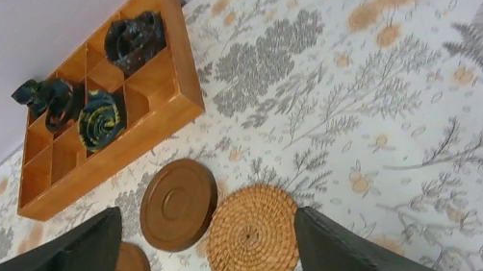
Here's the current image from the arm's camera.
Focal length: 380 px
If we only count the gripper's forward direction, how far is the tan woven coaster at column 252, row 252 from the fingertips? No need to be exact.
around 9 centimeters
Estimate the distance between the fingertips and the orange wooden compartment box at column 165, row 84. No need to be exact.
around 40 centimeters
In gripper-forward terms, how far away is the dark brown disc at column 180, row 199 from the tips? No need to be exact.
around 17 centimeters
Test item: indicate whether the dark brown disc at column 180, row 199 is located left or right of the gripper.
left
what sideways move puts the gripper in line with the tan woven coaster at column 252, row 252? No need to be exact.
right by 4 centimeters
